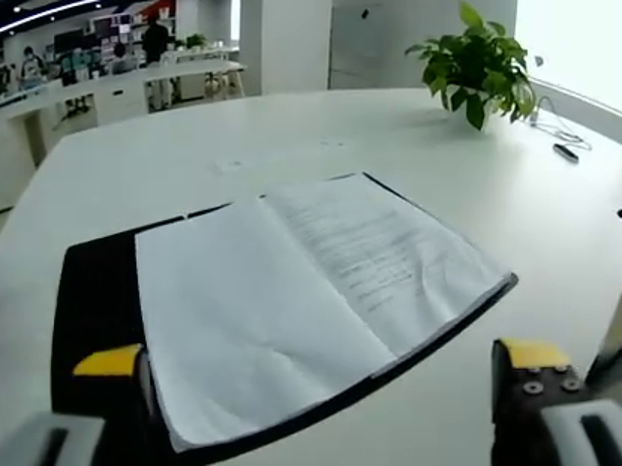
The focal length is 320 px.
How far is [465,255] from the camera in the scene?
334 millimetres

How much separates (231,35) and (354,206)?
23.027ft

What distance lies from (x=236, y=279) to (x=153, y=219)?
0.186 m

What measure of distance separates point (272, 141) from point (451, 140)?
0.455m

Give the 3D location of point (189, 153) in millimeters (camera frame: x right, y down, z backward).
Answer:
(-256, -162, -612)

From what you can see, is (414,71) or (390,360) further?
(414,71)

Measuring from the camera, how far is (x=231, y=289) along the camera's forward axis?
0.304 m

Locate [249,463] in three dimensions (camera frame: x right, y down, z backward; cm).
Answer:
(-4.3, 16.1, -17.3)

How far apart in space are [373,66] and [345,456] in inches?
138.65

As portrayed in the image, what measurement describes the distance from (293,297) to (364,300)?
0.221ft

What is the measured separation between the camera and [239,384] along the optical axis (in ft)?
0.727

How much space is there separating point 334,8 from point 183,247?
398.5cm

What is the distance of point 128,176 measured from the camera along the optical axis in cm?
52.4

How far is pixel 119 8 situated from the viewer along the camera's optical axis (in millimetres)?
4471

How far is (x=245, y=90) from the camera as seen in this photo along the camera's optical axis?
9.595ft

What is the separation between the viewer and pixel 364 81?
3224 millimetres

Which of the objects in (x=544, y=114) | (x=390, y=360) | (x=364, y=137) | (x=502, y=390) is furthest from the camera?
(x=544, y=114)

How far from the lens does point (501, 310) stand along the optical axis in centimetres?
28.2

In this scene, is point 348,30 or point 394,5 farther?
point 348,30

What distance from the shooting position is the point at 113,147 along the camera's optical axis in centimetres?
66.0

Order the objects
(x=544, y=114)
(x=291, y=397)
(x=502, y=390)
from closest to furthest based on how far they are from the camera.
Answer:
(x=502, y=390) → (x=291, y=397) → (x=544, y=114)

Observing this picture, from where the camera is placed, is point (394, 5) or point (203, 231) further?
point (394, 5)

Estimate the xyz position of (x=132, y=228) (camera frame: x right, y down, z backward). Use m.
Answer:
(-0.248, -0.002, -0.389)
